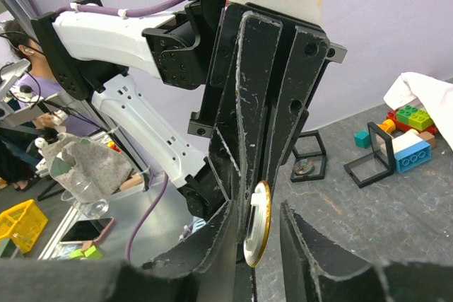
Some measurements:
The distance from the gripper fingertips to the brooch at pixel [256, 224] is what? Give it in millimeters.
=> Roughly 11 millimeters.
